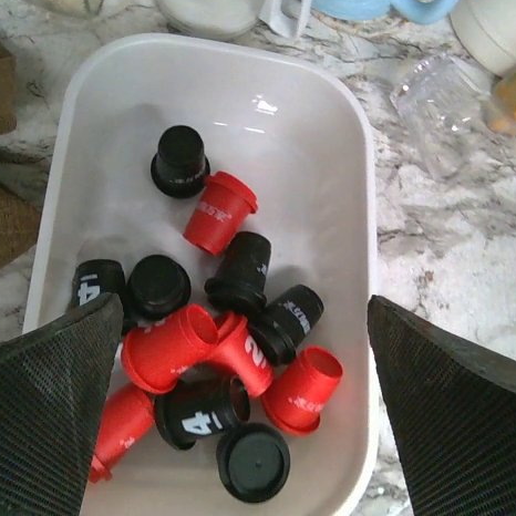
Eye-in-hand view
### Which way would a fan aimed from the blue mug at column 344, row 1 at the white jug at column 503, row 22 push the air, left or right as seen by the camera?
right

### In a pixel editor, which arrow, left or right, would you hold to drag a marker placed on the marble at column 489, row 249 over to the blue mug at column 344, row 1?
left

### If you faced the camera, which of your ears, right or left, would be farther from the white jug at column 503, row 22?
right

### From the camera's view, is it false that the marble at column 489, row 249 is to the left of the gripper?
yes

